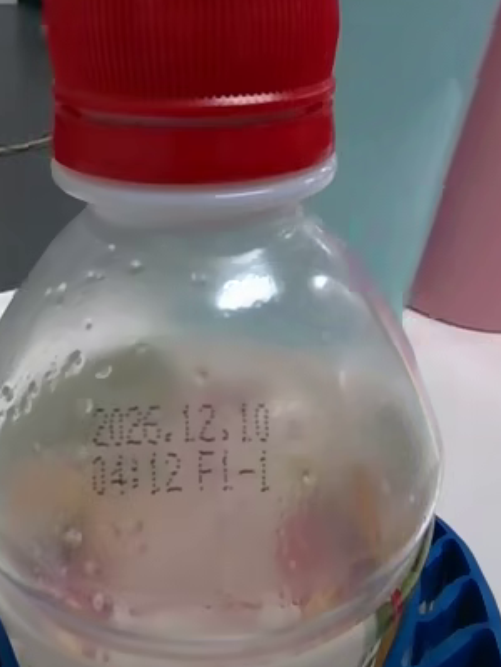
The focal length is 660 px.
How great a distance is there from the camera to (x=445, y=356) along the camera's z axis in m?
0.41

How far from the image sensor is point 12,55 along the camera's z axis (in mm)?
4402

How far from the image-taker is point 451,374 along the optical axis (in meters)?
0.40

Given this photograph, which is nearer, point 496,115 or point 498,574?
point 498,574

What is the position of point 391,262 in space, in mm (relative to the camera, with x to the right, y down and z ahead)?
(71, -36, 336)

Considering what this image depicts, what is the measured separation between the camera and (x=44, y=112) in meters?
3.37

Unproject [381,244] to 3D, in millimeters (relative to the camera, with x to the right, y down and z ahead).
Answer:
(64, -44, 322)

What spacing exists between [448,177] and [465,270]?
0.06 m

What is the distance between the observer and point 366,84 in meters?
0.27

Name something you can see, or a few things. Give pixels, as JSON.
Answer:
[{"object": "bottle", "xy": [189, 427]}]

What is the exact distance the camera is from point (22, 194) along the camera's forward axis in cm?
248.8

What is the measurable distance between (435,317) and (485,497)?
15.7cm

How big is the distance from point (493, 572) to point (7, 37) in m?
5.55

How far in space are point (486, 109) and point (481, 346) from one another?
0.485 ft

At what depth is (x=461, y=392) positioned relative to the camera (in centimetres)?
38.6

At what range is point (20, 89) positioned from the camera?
369.1cm
